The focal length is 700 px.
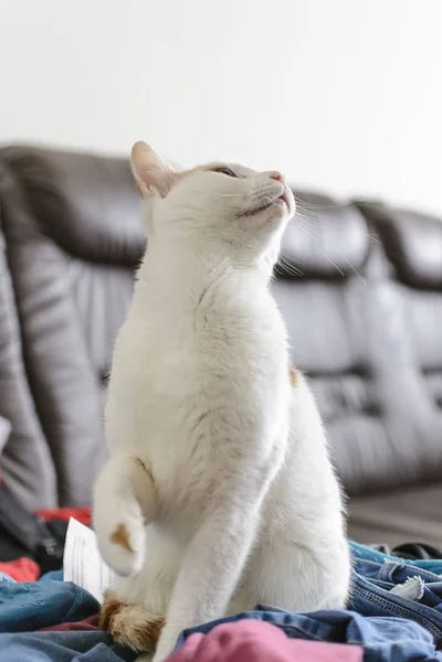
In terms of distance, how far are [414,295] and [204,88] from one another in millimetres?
875

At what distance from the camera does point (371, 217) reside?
2.06 metres

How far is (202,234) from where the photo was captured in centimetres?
80

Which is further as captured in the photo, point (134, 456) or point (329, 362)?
point (329, 362)

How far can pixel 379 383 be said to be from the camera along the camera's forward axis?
187 centimetres

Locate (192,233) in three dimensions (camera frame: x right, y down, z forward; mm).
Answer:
(-33, -113, 805)

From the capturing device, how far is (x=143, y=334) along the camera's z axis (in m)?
0.75

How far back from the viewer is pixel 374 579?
0.97 meters

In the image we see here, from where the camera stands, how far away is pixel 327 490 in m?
0.82

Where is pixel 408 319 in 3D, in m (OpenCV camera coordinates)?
(0.56, -0.03, 2.07)

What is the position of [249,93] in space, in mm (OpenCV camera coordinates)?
(82, -697, 2037)

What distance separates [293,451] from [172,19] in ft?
4.68

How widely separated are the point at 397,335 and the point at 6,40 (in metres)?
1.27

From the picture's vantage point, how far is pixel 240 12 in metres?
2.00

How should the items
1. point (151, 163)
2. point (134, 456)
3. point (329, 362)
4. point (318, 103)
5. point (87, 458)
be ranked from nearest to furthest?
point (134, 456) → point (151, 163) → point (87, 458) → point (329, 362) → point (318, 103)

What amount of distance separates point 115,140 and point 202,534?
1.29 m

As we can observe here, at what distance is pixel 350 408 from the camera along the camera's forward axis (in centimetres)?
179

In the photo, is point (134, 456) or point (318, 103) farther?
point (318, 103)

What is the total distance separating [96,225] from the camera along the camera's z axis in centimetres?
139

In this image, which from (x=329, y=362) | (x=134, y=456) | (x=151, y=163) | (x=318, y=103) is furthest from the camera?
(x=318, y=103)

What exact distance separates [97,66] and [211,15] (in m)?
0.43

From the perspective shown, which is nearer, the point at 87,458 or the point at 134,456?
the point at 134,456

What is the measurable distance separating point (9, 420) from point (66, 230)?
39 cm
